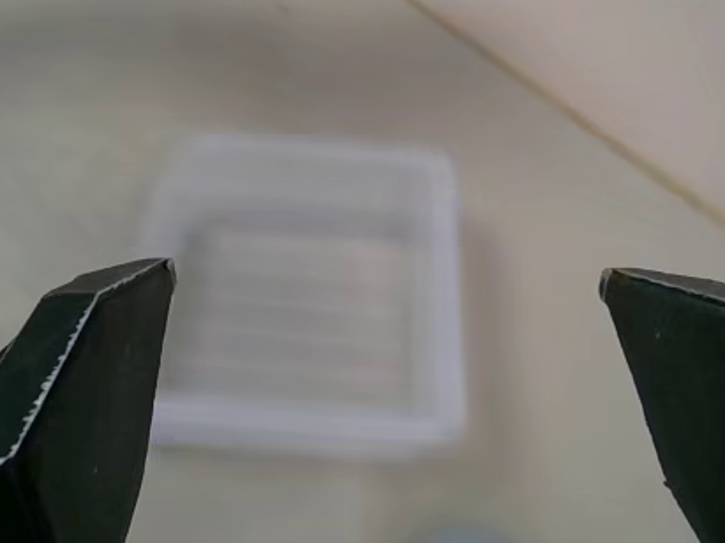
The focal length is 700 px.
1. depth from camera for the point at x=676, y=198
Looks like 11.4in.
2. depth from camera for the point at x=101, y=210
Looks like 10.1in.
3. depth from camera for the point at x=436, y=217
Looks like 10.6in.
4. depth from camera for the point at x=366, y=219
Looks like 10.5in.
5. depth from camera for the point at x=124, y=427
Looks like 3.2in.
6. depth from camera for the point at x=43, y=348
Looks like 2.7in.
